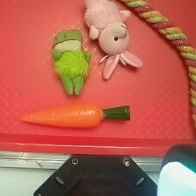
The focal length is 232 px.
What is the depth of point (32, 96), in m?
0.291
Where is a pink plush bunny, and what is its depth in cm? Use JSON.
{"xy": [111, 32], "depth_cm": 26.9}
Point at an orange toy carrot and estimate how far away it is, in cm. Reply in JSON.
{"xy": [75, 116], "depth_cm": 26.6}
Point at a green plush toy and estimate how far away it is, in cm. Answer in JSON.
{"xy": [71, 61], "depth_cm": 26.5}
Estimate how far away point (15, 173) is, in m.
0.282
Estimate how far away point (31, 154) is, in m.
0.279
